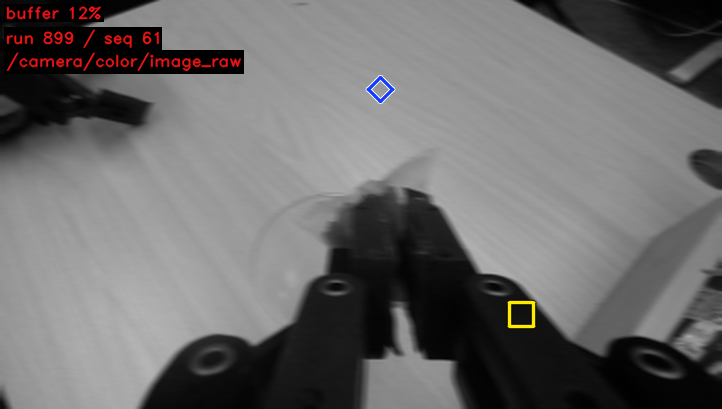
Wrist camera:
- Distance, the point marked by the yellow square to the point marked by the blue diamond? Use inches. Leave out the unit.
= 13.2
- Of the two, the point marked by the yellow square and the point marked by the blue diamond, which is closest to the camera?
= point marked by the yellow square
